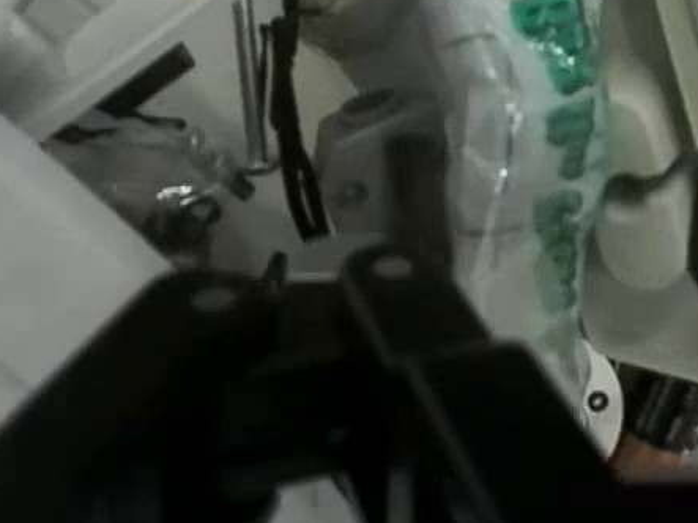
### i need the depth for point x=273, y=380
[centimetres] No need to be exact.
Somewhere near 12 centimetres.

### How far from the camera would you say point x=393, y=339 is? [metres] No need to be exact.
Around 0.11 metres.

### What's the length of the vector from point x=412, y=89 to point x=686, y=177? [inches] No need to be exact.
Somewhere around 2 inches.

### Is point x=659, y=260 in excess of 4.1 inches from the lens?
yes

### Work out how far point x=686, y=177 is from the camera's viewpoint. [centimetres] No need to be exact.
Around 20 centimetres.

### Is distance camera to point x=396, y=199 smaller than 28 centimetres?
yes

